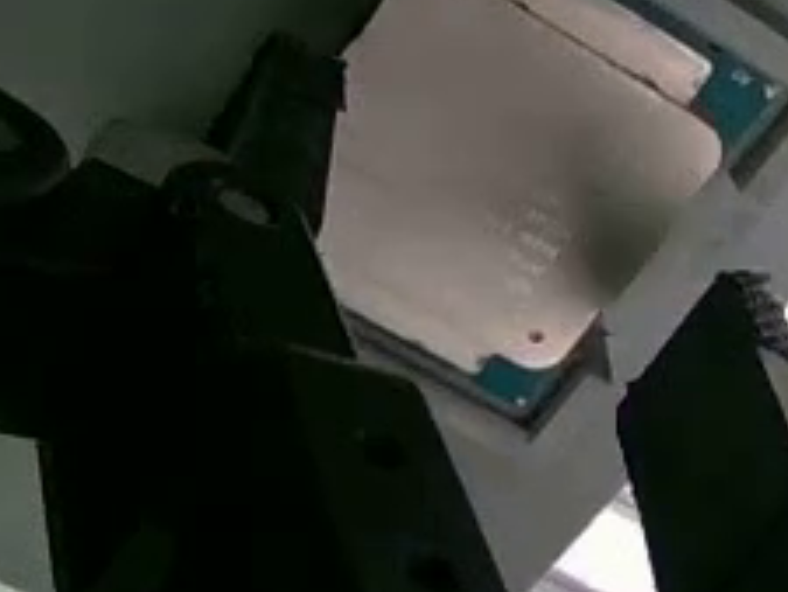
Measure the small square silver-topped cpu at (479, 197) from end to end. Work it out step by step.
True size ≈ 4.6 cm
Edges: (397, 333), (596, 8)
Apparent size = √((596 − 397)² + (333 − 8)²) = 381 px
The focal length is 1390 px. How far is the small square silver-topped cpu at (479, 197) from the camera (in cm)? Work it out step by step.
Depth = focal length × true size / apparent size = 1390 × 4.6 / 381 = 16.8 cm
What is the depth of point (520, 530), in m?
0.200
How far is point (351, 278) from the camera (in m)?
0.166
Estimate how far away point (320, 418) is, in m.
0.088
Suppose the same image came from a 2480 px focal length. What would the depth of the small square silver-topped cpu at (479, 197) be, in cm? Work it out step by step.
Depth = focal length × true size / apparent size = 2480 × 4.6 / 381 = 29.9 cm
